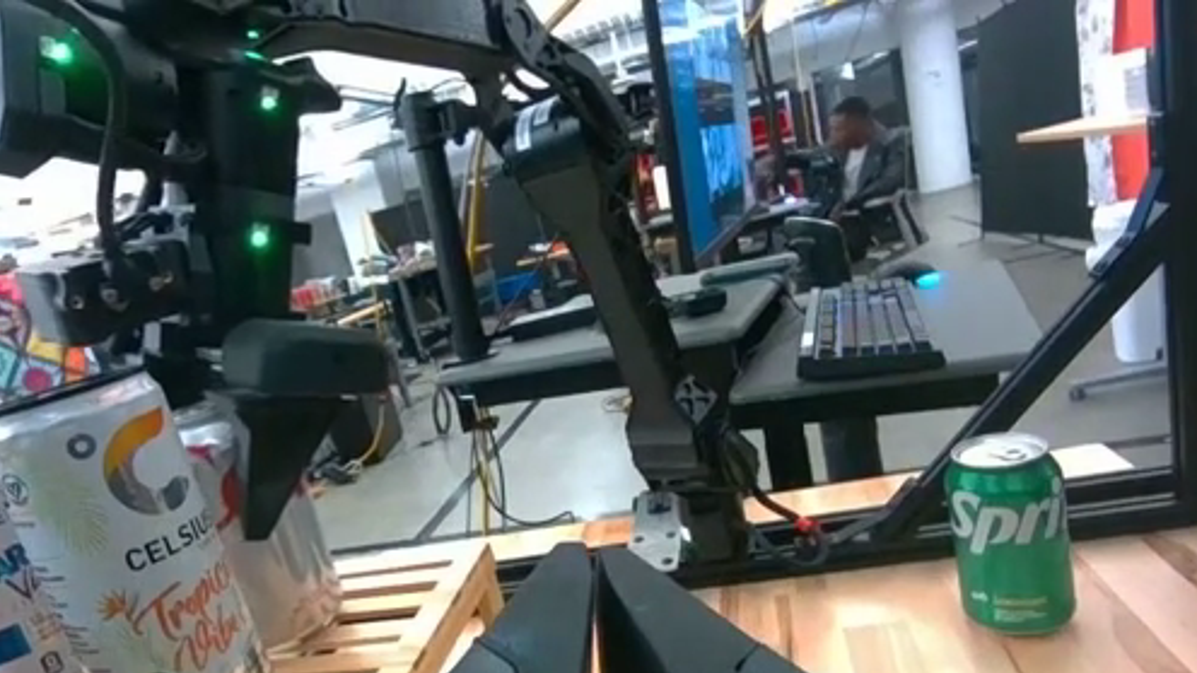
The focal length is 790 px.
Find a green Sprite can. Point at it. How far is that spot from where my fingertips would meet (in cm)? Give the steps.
Where the fingertips would meet: at (593, 578), depth ≈ 11.0 cm
Green Sprite can: at (1012, 531), depth ≈ 48.1 cm
Forward = object depth - fingertip depth = 48.1 - 11.0 = 37.1 cm
Right of the fingertips ≈ 29.5 cm
Down from the fingertips ≈ 3.7 cm
Distance = sqrt(forward^2 + right^2 + down^2) = sqrt(37.1^2 + 29.5^2 + 3.7^2) = 47.5 cm
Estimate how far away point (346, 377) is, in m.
0.32
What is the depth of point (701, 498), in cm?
67.1
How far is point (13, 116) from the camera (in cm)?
27.6
